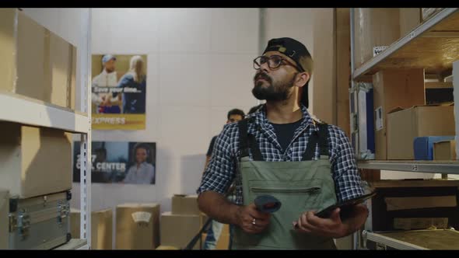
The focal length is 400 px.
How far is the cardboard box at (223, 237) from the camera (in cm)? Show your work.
Edges: (227, 224), (221, 249)
Actual size ≈ 24.2 cm
Size in the image = √((227 − 221)² + (249 − 224)²) = 26 px
Depth = focal length × actual size ÷ size in the image = 400 × 24.2 ÷ 26 = 372.3 cm
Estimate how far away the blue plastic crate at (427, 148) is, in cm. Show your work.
Edges: (413, 140), (453, 140)
Actual size ≈ 15.3 cm
Size in the image = 453 − 413 = 40 px
Depth = focal length × actual size ÷ size in the image = 400 × 15.3 ÷ 40 = 153.0 cm
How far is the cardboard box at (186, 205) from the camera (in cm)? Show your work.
Edges: (171, 211), (201, 212)
Actual size ≈ 29.5 cm
Size in the image = √((201 − 171)² + (212 − 211)²) = 30 px
Depth = focal length × actual size ÷ size in the image = 400 × 29.5 ÷ 30 = 393.3 cm
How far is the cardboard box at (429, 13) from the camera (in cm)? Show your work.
Edges: (421, 8), (442, 8)
Actual size ≈ 7.7 cm
Size in the image = 442 − 421 = 21 px
Depth = focal length × actual size ÷ size in the image = 400 × 7.7 ÷ 21 = 146.7 cm
